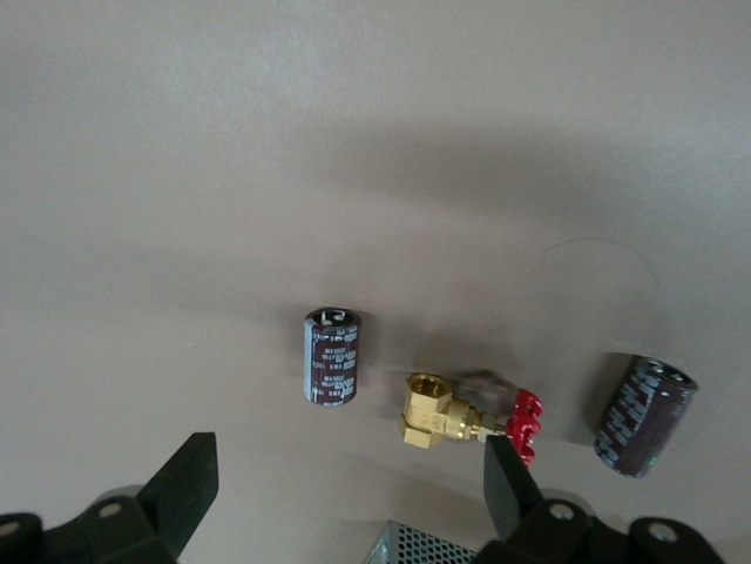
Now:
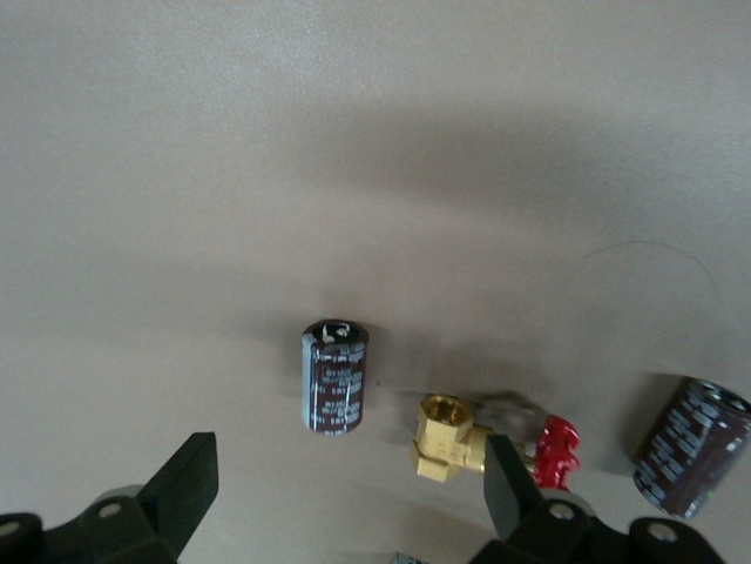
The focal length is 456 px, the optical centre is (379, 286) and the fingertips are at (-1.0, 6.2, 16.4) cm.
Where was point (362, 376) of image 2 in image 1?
[355, 355]
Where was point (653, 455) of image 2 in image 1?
[609, 424]
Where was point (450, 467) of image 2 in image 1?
[432, 434]
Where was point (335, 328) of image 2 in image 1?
[332, 314]
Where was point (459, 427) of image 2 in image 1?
[439, 398]
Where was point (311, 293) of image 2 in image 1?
[312, 284]
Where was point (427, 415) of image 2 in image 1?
[412, 390]
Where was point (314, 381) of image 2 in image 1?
[314, 358]
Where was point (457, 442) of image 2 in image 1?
[437, 412]
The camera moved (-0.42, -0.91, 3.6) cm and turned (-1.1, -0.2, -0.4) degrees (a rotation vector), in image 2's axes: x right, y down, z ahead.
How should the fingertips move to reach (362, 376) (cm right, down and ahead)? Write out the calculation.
In image 1: (355, 355)
Lens distortion: small
Without the rotation = (355, 355) rotated by (1.1, 0.2, 0.4) degrees = (356, 346)
Disparity in y = 346 - 376 = -30 px
Pixels from centre = 346 - 286 = 60 px
Depth = (focal length · move down - pixels from centre · move ahead) / disparity = (456 · (-0.91) - 60 · 3.6) / (-30) = (-414.96 - 216) / (-30) = -630.96 / (-30) = 21.0 cm
Right of the camera = (x - centre x) · depth / focal length = (362 - 379) · 21.0 / 456 = -0.8 cm
Down from the camera = (y - centre y) · depth / focal length = (376 - 286) · 21.0 / 456 = 4.1 cm
From the fingertips = (right, down, depth) - fingertips = (-0.8, 4.1, 21.0) - (-1.0, 6.2, 16.4) = (0.2, -2.1, 4.6) cm
Between the fingers? no
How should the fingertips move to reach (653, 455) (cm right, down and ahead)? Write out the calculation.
In image 1: (609, 424)
Lens distortion: small
Without the rotation = (609, 424) rotated by (1.1, 0.2, 0.4) degrees = (609, 416)
Disparity in x = 609 - 653 = -44 px
Pixels from centre = 609 - 379 = 230 px
Depth = (focal length · move right - pixels from centre · move ahead) / disparity = (456 · (-0.42) - 230 · 3.6) / (-44) = (-191.52 - 828) / (-44) = -1019.52 / (-44) = 23.2 cm
Right of the camera ≈ 14.1 cm
Down from the camera ≈ 8.7 cm
From the fingertips = (right, down, depth) - fingertips = (14.1, 8.7, 23.2) - (-1.0, 6.2, 16.4) = (15.1, 2.5, 6.8) cm
Between the fingers? no
